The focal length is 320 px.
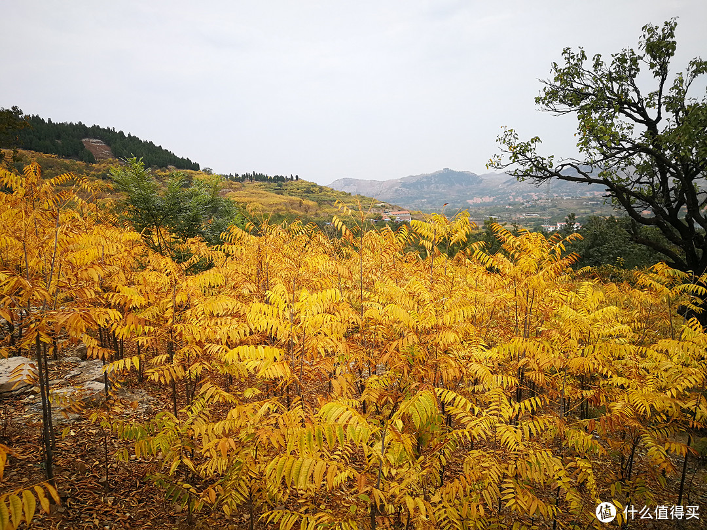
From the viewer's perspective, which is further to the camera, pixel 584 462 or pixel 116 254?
pixel 116 254

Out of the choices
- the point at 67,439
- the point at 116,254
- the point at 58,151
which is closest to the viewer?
the point at 67,439

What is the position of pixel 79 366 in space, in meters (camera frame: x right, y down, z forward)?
(-7.15, 2.66, 8.27)

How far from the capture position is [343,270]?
297 inches

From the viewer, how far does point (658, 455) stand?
16.4 ft

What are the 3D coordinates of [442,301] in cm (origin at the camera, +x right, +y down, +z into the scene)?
(160, 67, 570)

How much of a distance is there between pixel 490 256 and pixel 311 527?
6.14m

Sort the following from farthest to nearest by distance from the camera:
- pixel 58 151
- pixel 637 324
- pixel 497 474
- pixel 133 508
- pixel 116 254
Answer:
pixel 58 151
pixel 637 324
pixel 116 254
pixel 133 508
pixel 497 474

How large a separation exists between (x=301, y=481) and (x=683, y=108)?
49.8 ft

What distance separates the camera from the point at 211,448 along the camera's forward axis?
4258 millimetres

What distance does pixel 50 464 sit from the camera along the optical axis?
445 cm

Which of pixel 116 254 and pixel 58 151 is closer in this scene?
pixel 116 254

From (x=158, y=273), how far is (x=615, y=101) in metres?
15.1

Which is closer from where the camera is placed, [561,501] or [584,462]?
[584,462]

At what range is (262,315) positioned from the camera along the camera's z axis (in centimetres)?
503

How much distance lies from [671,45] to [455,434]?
1391 cm

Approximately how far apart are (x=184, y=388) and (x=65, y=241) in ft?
15.9

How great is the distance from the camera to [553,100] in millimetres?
11875

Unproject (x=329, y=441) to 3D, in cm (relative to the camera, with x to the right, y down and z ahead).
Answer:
(-20, 146, 262)

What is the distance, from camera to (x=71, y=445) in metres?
5.74

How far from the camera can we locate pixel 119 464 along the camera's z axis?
561 centimetres

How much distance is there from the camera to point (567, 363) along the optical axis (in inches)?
227

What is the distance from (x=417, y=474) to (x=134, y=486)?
4.74m
